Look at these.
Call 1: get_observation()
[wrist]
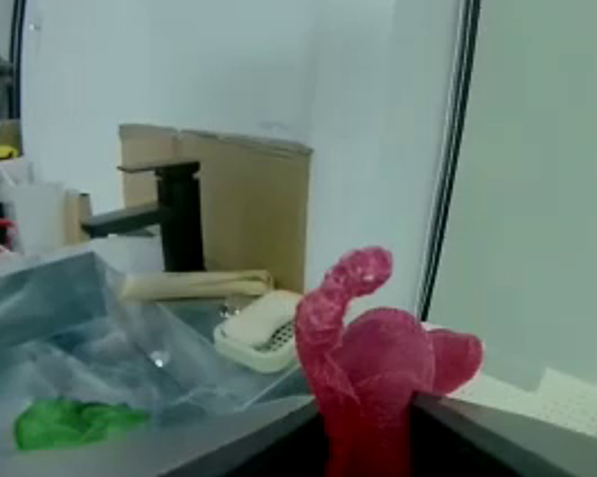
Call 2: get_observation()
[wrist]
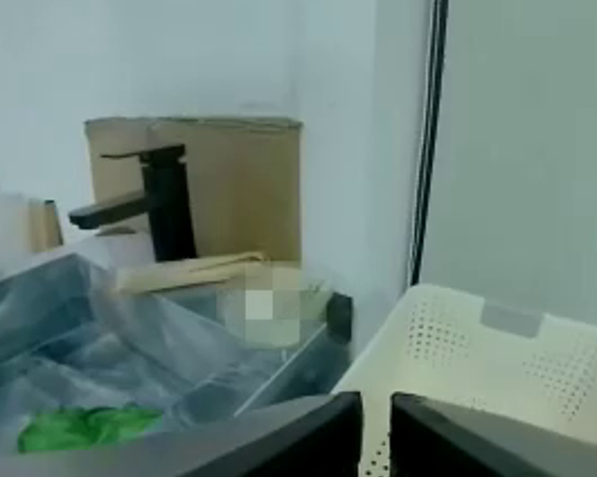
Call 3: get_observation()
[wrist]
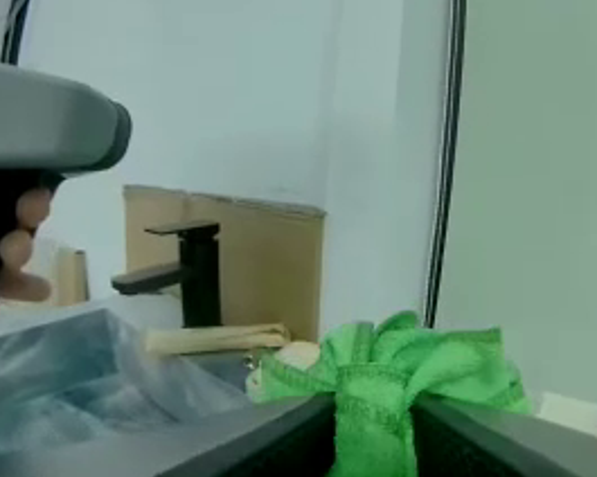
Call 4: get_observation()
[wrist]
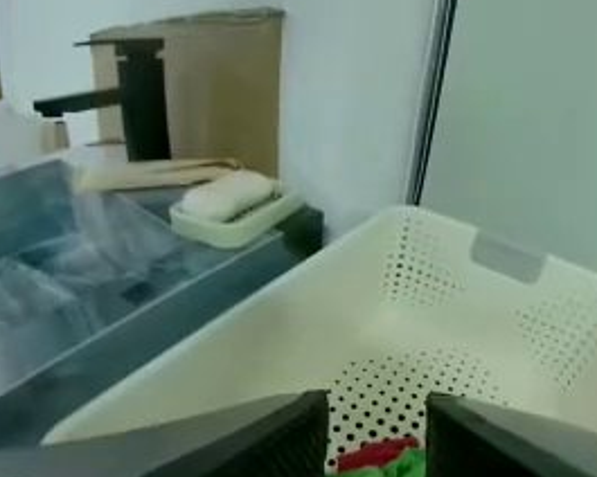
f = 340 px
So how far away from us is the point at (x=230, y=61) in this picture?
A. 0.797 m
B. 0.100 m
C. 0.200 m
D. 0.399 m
D
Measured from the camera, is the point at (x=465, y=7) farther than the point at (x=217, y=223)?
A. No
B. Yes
B
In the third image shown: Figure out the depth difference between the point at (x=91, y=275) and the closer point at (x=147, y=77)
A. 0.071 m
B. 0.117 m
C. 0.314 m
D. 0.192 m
C
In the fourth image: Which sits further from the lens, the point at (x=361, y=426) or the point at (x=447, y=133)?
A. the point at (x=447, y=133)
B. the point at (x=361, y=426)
A
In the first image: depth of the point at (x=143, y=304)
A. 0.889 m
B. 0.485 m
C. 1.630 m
B
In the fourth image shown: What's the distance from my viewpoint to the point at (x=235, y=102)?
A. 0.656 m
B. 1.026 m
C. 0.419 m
C
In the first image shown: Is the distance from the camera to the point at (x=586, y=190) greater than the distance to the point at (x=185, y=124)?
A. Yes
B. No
B
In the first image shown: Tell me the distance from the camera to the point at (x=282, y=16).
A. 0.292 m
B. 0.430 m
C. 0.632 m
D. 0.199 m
B
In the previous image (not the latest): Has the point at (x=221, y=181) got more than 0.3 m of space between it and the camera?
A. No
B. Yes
B
